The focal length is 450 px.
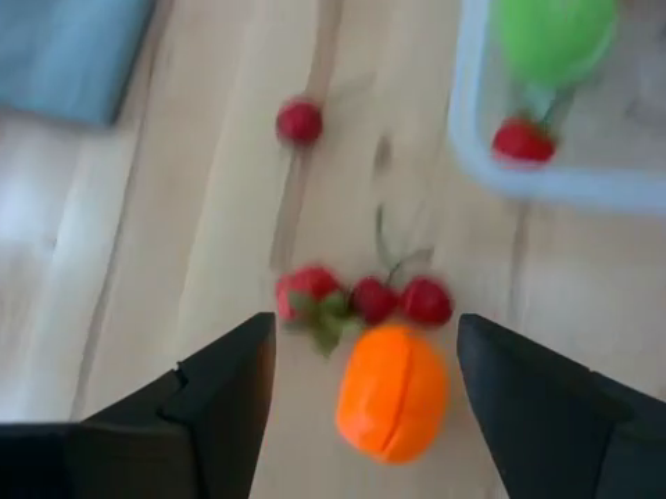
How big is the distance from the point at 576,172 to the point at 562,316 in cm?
6.6

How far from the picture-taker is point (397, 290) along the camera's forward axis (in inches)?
8.43

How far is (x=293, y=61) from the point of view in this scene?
0.25 meters

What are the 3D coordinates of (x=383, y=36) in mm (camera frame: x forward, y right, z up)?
(239, 27, 113)

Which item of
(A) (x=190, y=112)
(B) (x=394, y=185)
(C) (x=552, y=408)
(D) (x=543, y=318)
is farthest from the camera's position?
(A) (x=190, y=112)

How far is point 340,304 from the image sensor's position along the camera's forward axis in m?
0.19

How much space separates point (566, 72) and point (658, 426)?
0.15 m

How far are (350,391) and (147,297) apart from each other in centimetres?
12.7

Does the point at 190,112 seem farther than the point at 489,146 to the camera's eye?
Yes

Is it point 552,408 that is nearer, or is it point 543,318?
point 552,408

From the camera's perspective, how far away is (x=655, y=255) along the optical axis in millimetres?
194

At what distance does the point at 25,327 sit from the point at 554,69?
29.5 cm

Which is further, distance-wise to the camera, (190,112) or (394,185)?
(190,112)

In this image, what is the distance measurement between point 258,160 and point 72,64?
12.9cm

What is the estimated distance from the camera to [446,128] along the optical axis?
0.733 ft

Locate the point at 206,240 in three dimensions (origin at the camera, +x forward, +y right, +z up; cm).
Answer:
(23.9, -6.8, 0.5)

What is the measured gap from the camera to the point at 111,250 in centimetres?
25.0

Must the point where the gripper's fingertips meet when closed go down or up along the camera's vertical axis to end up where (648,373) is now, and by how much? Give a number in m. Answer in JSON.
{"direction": "down", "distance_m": 0.032}

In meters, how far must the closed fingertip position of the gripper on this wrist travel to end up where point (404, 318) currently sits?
0.10

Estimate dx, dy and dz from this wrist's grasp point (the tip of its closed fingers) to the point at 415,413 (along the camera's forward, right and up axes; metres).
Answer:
(0.060, 0.022, -0.042)

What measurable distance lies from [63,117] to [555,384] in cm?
28.6

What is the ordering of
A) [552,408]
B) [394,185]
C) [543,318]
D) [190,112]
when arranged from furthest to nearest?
1. [190,112]
2. [394,185]
3. [543,318]
4. [552,408]

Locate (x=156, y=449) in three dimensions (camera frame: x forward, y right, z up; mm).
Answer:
(47, -19, -21)

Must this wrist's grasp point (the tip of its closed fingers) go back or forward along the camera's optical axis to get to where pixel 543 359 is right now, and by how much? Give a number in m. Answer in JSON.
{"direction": "back", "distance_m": 0.030}

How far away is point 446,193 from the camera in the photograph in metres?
0.22

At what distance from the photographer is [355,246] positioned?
222 millimetres

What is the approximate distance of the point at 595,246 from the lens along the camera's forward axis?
0.20 m
